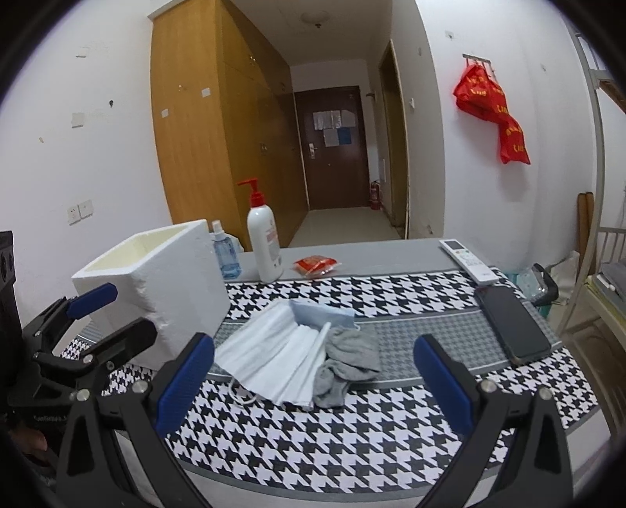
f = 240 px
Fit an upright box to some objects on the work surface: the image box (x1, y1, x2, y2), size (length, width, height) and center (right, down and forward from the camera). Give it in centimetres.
gray cloth: [313, 327, 381, 408], [8.2, 6.3, 3.6], [3.9, 12.2, 23.0] cm

